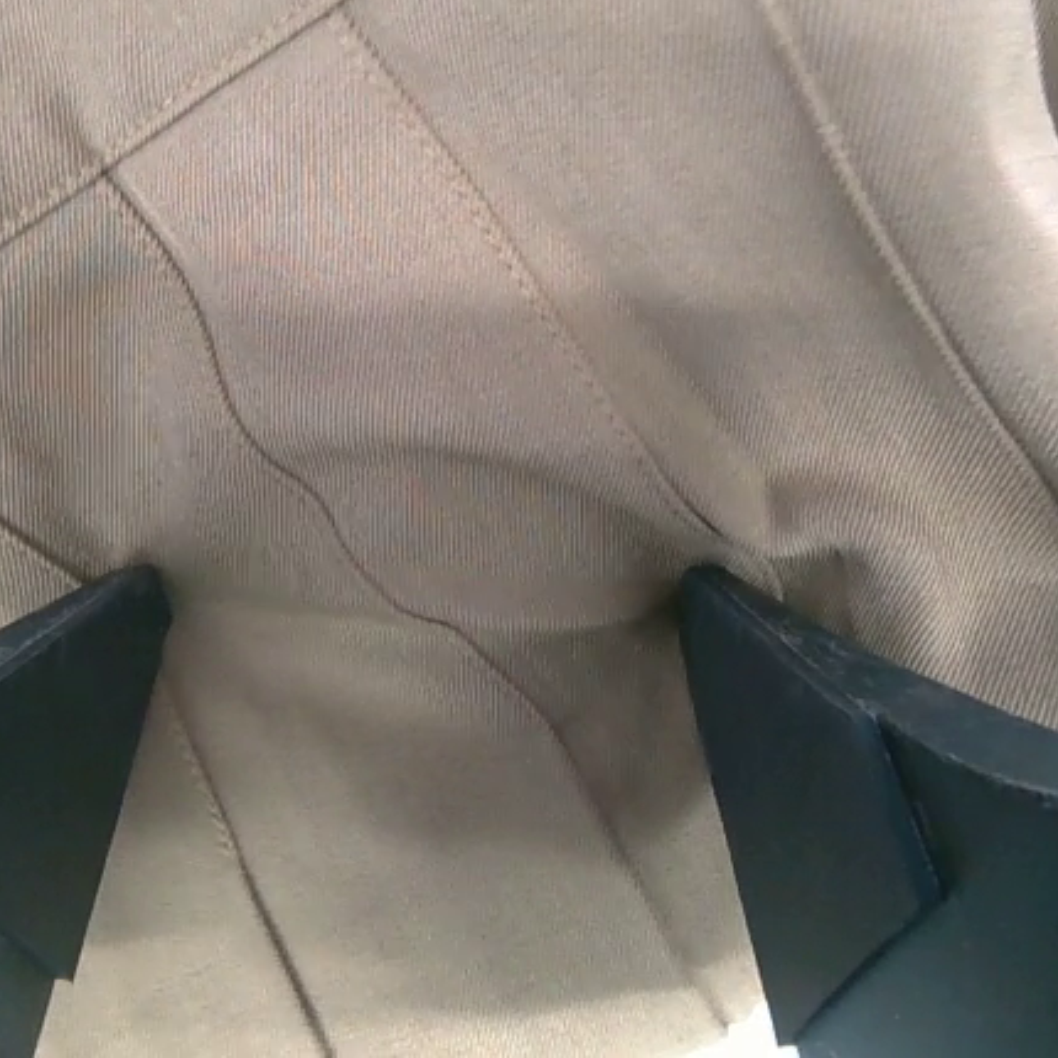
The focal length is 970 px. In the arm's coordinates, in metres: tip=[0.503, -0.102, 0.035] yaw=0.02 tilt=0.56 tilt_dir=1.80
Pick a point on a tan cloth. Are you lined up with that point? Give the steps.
Tan cloth: at (424, 264)
Spot straight below the gripper: (417, 586)
Error right in the picture ≈ 0.002 m
Error up in the picture ≈ 0.050 m
Picture right, in the arm's axes = (cos(yaw), sin(yaw)) = (cos(0.02), sin(0.02)) = (1.000, 0.020)
Picture up, in the arm's axes = (-sin(yaw), cos(yaw)) = (-0.020, 1.000)
Move = error right × picture right + error up × picture up = 0.002 × (1.000, 0.020) + 0.050 × (-0.020, 1.000) = (0.001, 0.050) m
Goal = tip + move = (0.503, -0.102) + (0.001, 0.050) = (0.504, -0.052) m
Distance to move = √(0.001² + 0.050²) = 0.050 m
Lined up (within 0.02 m)? 0.050 ≥ 0.02, so no
